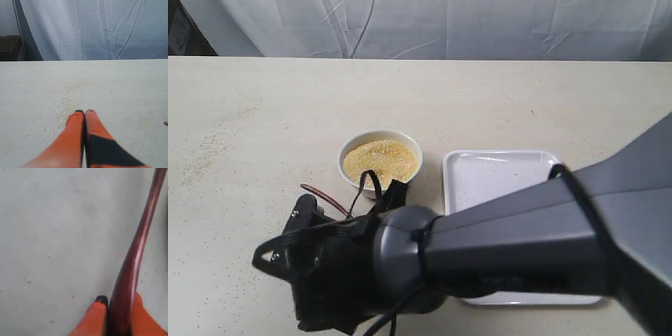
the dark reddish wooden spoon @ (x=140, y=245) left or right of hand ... Right
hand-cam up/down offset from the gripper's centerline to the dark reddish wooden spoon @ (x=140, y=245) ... 1.8 inches up
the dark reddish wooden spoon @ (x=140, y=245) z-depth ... 3.8 inches
